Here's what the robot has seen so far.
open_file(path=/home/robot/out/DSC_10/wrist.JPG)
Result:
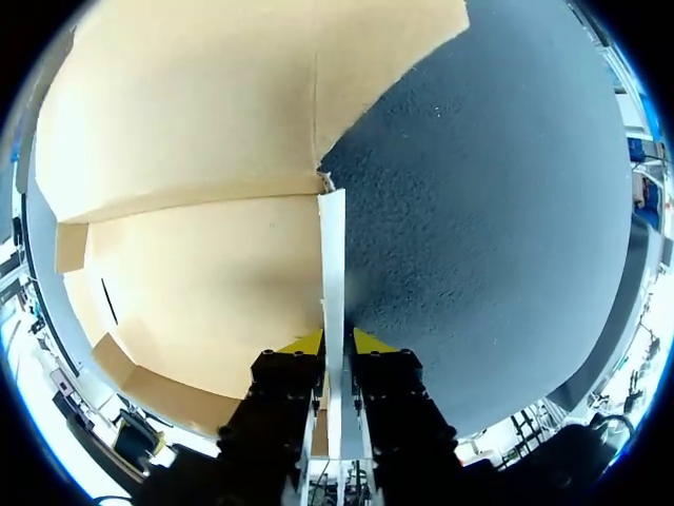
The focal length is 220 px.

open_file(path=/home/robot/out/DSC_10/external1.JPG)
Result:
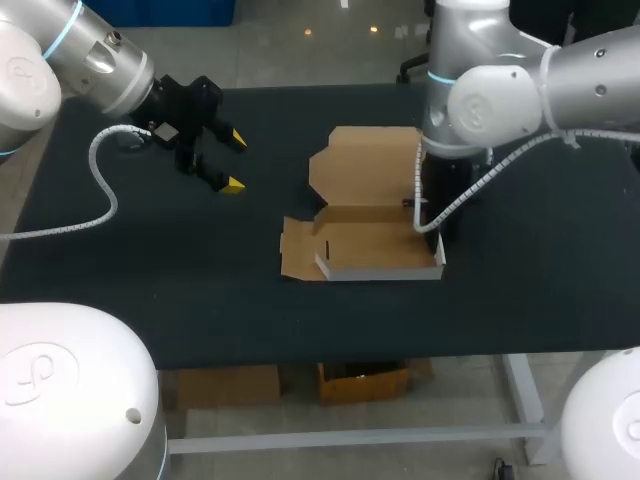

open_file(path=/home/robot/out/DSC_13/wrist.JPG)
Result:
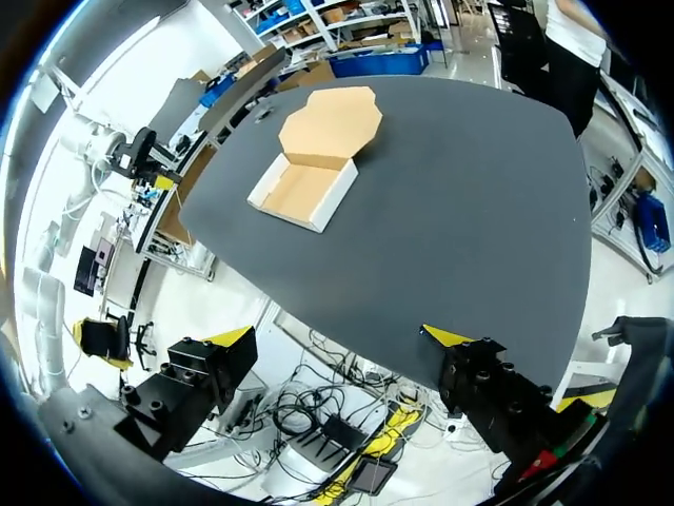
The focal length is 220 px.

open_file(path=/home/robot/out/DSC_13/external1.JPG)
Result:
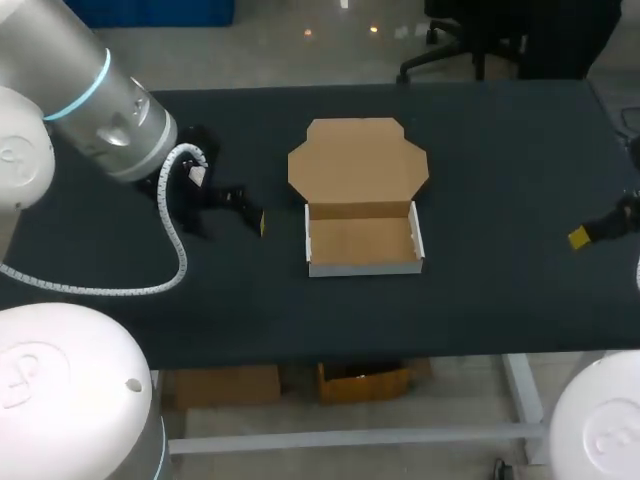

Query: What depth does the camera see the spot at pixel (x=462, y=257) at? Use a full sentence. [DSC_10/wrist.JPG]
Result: The photo places the spot at pixel (x=462, y=257) at a depth of 9.7 centimetres.
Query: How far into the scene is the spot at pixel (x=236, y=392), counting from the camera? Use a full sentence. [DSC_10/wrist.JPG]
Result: The estimated depth of the spot at pixel (x=236, y=392) from the camera is 11.8 centimetres.
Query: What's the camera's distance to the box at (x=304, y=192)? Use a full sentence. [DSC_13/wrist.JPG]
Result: The z-distance from the camera to the box at (x=304, y=192) is 44.3 centimetres.
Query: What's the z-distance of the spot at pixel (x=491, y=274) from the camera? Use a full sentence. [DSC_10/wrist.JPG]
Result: The spot at pixel (x=491, y=274) appears at a camera distance of 9.9 centimetres.
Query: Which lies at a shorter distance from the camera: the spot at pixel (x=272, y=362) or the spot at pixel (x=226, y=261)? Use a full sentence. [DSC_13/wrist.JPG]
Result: The spot at pixel (x=272, y=362) and the spot at pixel (x=226, y=261) differ in depth, and the closer of them is the spot at pixel (x=226, y=261).
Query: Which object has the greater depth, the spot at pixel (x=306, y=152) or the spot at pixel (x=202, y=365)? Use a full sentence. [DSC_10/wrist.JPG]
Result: Comparing the spot at pixel (x=202, y=365) and the spot at pixel (x=306, y=152), the more distant object is the spot at pixel (x=202, y=365).
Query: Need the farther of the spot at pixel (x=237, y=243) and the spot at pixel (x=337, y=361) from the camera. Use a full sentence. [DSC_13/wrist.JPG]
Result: Seen from the camera, of the spot at pixel (x=237, y=243) and the spot at pixel (x=337, y=361) the further one is the spot at pixel (x=337, y=361).
